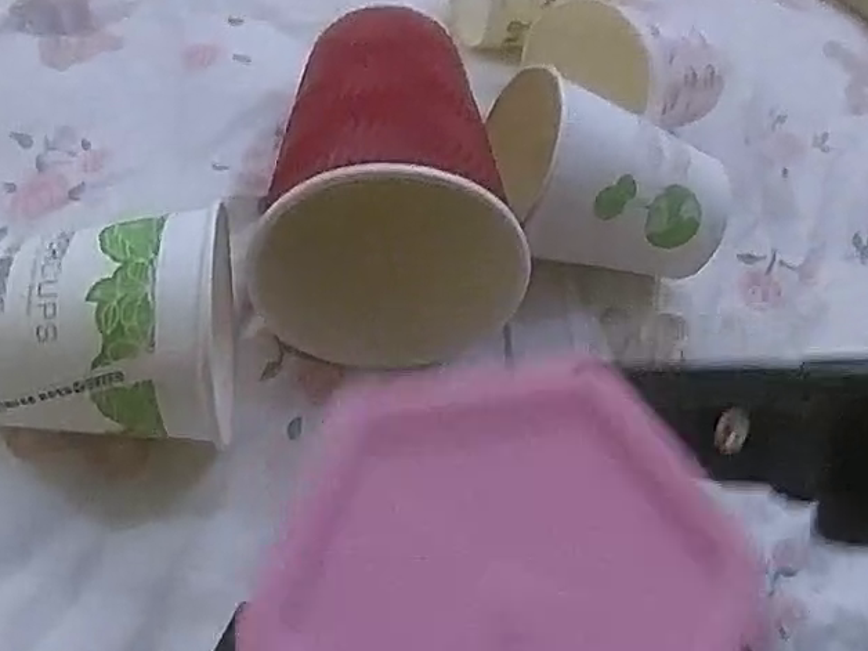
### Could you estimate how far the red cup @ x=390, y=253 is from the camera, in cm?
24.7 cm.

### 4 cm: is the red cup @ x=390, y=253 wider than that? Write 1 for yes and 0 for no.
1

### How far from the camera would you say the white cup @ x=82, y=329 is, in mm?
203 mm.

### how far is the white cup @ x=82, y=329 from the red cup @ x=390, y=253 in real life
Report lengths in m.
0.092 m.

